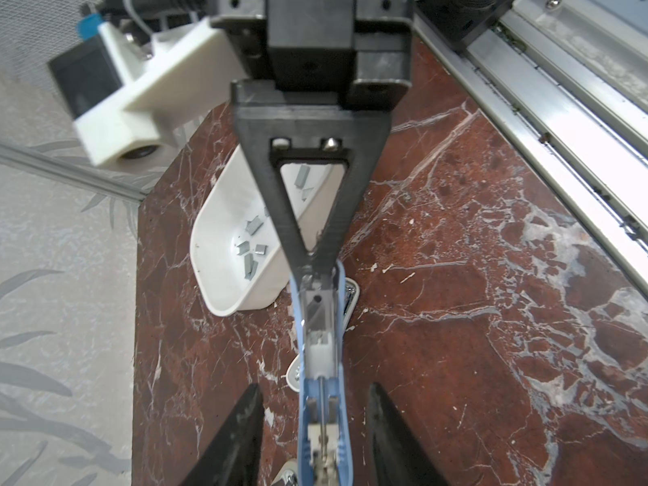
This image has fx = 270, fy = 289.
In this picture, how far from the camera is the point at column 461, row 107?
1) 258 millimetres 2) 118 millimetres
1
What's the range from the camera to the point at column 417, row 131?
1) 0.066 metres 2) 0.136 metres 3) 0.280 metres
3
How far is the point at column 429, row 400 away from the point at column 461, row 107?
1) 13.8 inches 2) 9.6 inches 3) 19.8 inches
2
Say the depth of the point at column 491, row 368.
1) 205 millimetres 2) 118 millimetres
1
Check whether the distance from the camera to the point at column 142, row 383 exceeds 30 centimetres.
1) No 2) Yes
2
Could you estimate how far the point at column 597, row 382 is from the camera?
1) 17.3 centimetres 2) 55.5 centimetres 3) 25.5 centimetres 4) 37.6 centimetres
1
